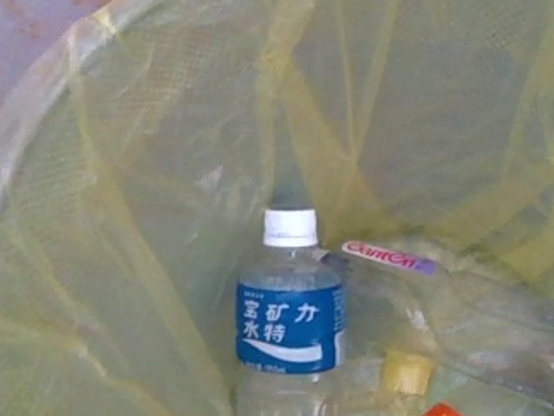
Which side of the gripper jaws is the blue-labelled bottle at pixel (289, 327) on in the image, right or left? Answer: Right
With a forward move of 500 millimetres, do the fingertips end up short of where they'd be level with the blue-labelled bottle at pixel (289, 327)? Answer: Nope
